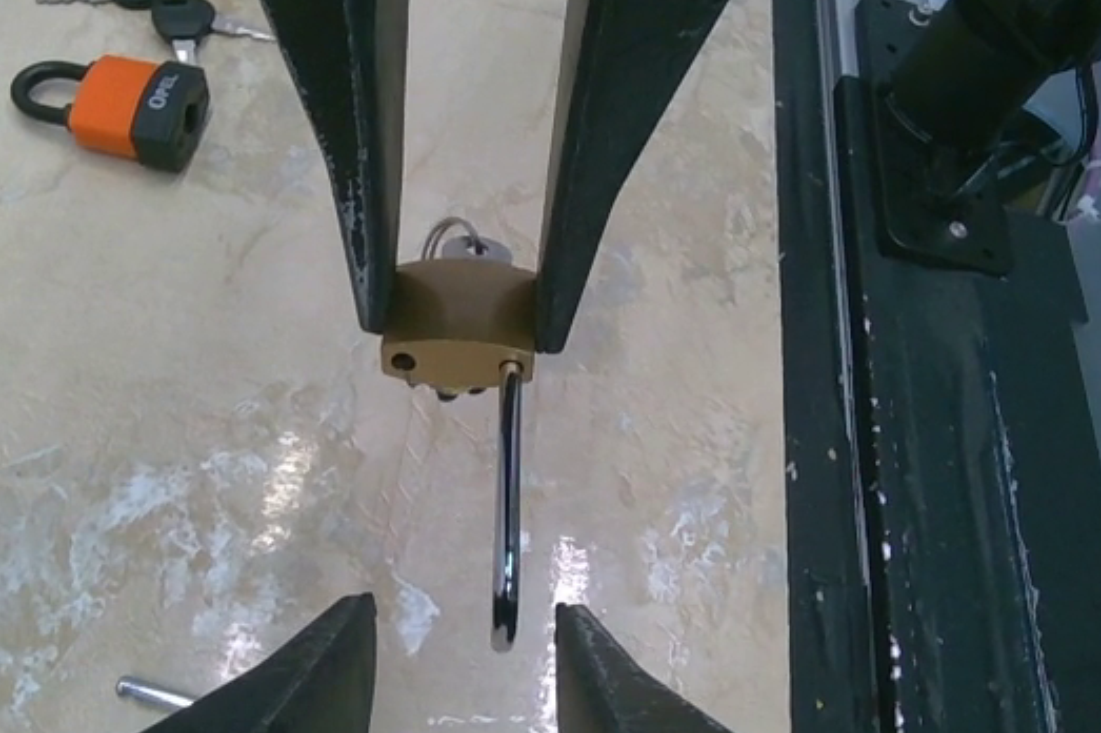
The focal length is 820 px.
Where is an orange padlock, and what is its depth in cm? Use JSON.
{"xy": [139, 112], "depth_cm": 31.6}
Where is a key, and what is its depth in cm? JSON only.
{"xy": [186, 20], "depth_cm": 36.0}
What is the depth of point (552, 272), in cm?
14.5
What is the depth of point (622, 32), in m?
0.11
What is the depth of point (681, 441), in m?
0.33
